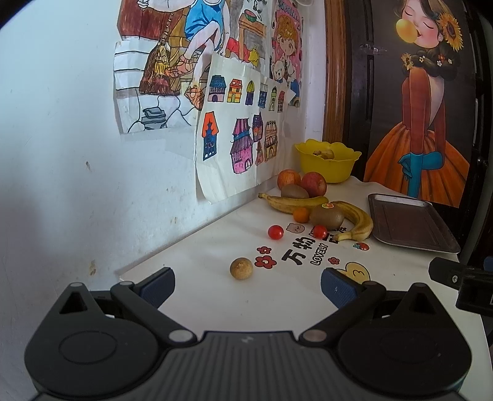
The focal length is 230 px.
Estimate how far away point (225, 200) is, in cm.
46.2
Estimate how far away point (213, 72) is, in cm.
31.8
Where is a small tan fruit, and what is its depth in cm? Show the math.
Position in the image: (241, 268)
Edges: (230, 268), (253, 268)
Span in the image = 253 - 230 = 23 px
Actual span ≈ 2.9 cm
Depth = focal length * actual span / span in the image = 230 * 2.9 / 23 = 29.0 cm
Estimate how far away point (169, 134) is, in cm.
29.4
